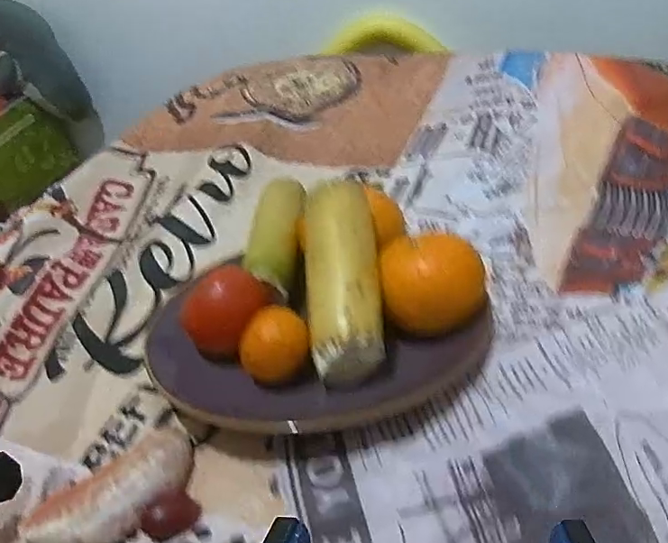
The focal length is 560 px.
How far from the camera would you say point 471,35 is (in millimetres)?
1223

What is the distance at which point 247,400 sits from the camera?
0.873 ft

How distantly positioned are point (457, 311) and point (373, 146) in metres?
0.270

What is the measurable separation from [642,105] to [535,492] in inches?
15.71

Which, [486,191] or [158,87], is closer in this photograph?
[486,191]

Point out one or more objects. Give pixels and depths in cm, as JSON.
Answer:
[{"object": "crowded plate", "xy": [226, 388], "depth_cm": 27.8}]

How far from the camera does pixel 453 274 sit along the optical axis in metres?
0.282

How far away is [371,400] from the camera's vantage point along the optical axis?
24.9 centimetres

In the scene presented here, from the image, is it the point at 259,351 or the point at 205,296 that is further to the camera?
the point at 205,296

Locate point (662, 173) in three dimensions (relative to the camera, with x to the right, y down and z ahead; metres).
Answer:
(0.249, -0.089, 0.381)

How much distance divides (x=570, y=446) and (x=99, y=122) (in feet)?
5.604

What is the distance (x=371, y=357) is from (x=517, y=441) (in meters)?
0.079

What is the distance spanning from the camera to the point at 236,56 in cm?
139.9

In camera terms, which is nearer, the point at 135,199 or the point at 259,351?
the point at 259,351

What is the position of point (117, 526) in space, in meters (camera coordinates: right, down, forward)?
(-0.104, 0.110, 0.224)

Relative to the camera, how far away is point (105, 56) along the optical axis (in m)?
1.461

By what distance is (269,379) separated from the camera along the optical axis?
10.55 inches

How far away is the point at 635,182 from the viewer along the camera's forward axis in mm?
378
